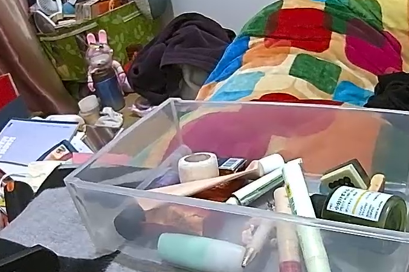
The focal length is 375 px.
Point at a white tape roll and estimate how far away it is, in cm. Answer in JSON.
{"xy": [198, 165], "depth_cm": 33.8}
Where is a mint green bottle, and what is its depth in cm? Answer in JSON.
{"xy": [200, 252], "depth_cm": 25.1}
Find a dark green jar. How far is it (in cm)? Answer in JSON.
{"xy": [364, 207], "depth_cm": 24.4}
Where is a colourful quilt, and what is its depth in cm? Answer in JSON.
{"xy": [391, 25], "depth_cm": 77.8}
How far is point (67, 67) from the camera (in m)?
1.742
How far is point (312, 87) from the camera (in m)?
0.710
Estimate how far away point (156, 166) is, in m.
0.370
